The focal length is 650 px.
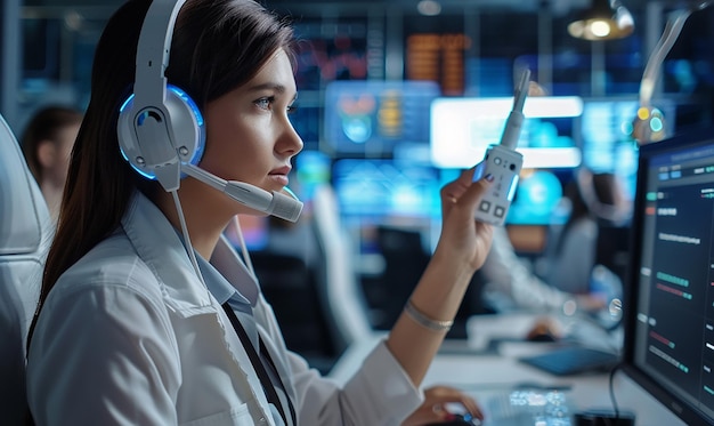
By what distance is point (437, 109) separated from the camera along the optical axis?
5.27m

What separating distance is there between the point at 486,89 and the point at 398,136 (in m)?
0.84

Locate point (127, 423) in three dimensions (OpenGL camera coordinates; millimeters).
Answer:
(-229, -209, -646)

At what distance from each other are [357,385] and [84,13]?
561cm

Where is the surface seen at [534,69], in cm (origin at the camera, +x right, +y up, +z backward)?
(151, 122, -551)

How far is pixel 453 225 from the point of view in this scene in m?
1.15

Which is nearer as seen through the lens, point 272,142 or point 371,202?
point 272,142

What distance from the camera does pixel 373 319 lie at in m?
4.04

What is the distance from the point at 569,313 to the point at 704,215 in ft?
5.48

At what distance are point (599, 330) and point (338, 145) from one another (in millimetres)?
3749

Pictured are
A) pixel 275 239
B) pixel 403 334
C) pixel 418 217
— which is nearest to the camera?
pixel 403 334

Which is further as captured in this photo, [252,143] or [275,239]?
[275,239]

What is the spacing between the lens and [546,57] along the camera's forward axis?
5.53 m

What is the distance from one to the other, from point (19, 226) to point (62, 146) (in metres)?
1.61

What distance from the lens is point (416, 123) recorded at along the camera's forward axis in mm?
5527

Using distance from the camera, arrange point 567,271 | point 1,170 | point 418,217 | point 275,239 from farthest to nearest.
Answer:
point 418,217, point 275,239, point 567,271, point 1,170

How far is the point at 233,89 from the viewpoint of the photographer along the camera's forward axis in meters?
0.84

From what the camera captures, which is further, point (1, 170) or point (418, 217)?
point (418, 217)

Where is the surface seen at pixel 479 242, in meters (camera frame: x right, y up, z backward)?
(0.22, -0.05, -1.18)

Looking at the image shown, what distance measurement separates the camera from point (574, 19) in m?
1.83

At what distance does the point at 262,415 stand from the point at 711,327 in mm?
568

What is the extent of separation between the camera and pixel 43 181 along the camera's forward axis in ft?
7.59

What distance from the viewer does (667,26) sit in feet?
4.22
